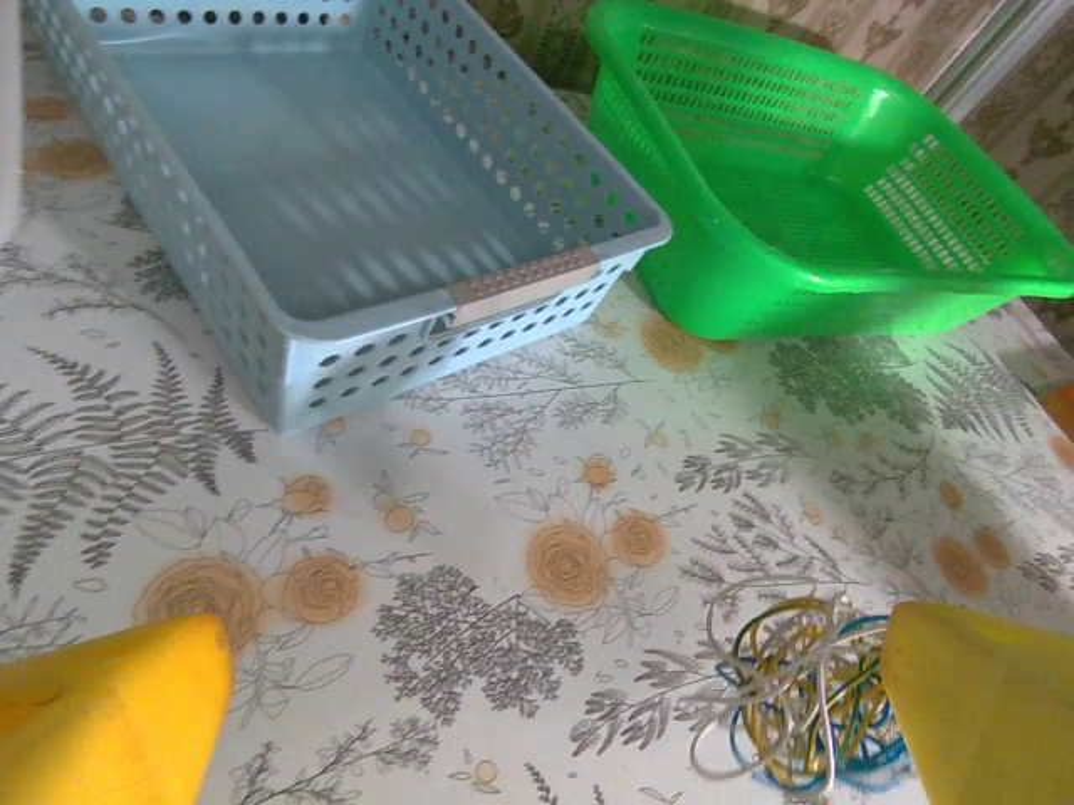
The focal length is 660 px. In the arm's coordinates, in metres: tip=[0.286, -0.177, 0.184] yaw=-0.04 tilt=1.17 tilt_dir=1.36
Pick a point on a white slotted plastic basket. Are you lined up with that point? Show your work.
White slotted plastic basket: at (381, 210)
Spot straight below the gripper: below the picture
Gap right in the picture ≈ -0.042 m
Gap up in the picture ≈ 0.290 m
Picture right, in the arm's axes = (cos(yaw), sin(yaw)) = (cos(-0.04), sin(-0.04)) = (0.999, -0.040)
Picture up, in the arm's axes = (-sin(yaw), cos(yaw)) = (0.040, 0.999)
Move = gap right × picture right + gap up × picture up = -0.042 × (0.999, -0.040) + 0.290 × (0.040, 0.999) = (-0.030, 0.291) m
Goal = tip + move = (0.286, -0.177) + (-0.030, 0.291) = (0.256, 0.114) m
Distance to move = √((-0.030)² + 0.291²) = 0.293 m
Lined up (within 0.02 m)? 0.293 ≥ 0.02, so no
